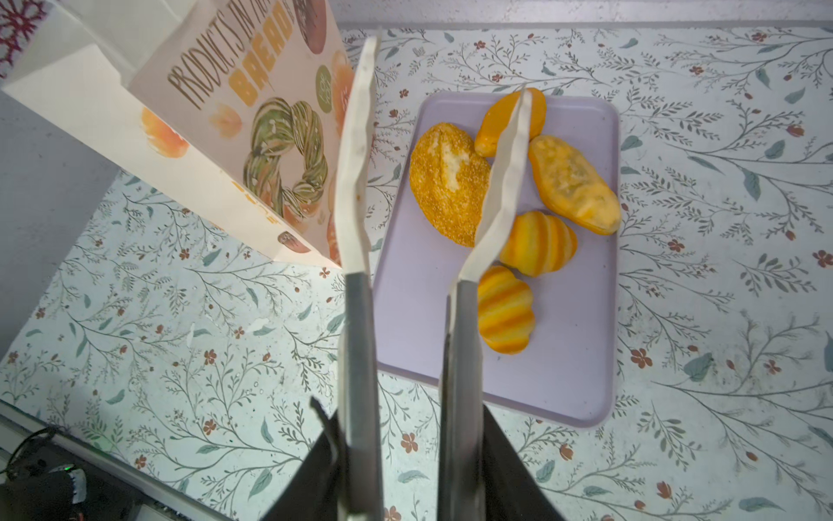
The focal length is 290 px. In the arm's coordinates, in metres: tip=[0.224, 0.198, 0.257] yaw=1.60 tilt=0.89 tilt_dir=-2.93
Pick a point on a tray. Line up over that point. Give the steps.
Tray: pixel (553, 382)
Going straight down, the gripper lands at: (410, 420)
Offset right in the image ≈ 0.095 m
Offset up in the image ≈ 0.012 m
Image right, in the arm's axes = (cos(yaw), sin(yaw)) = (cos(1.60), sin(1.60)) = (-0.029, 1.000)
Image up, in the arm's axes = (-sin(yaw), cos(yaw)) = (-1.000, -0.029)
Move = offset right × image right + offset up × image up = 0.095 × (-0.029, 1.000) + 0.012 × (-1.000, -0.029) = (-0.015, 0.095) m
New position = tip + move = (0.224, 0.198) + (-0.015, 0.095) = (0.209, 0.293) m
Length of the move = √((-0.015)² + 0.095²) = 0.096 m
Lined up before the move (within 0.02 m)? 0.096 ≥ 0.02, so no
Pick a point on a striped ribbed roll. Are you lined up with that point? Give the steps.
Striped ribbed roll: pixel (542, 243)
Going straight down, the gripper lands at: (410, 420)
Offset right in the image ≈ 0.097 m
Offset up in the image ≈ 0.137 m
Image right, in the arm's axes = (cos(yaw), sin(yaw)) = (cos(1.60), sin(1.60)) = (-0.029, 1.000)
Image up, in the arm's axes = (-sin(yaw), cos(yaw)) = (-1.000, -0.029)
Move = offset right × image right + offset up × image up = 0.097 × (-0.029, 1.000) + 0.137 × (-1.000, -0.029) = (-0.140, 0.093) m
New position = tip + move = (0.224, 0.198) + (-0.140, 0.093) = (0.084, 0.291) m
Length of the move = √((-0.140)² + 0.093²) = 0.168 m
Lined up (within 0.02 m)? 0.168 ≥ 0.02, so no
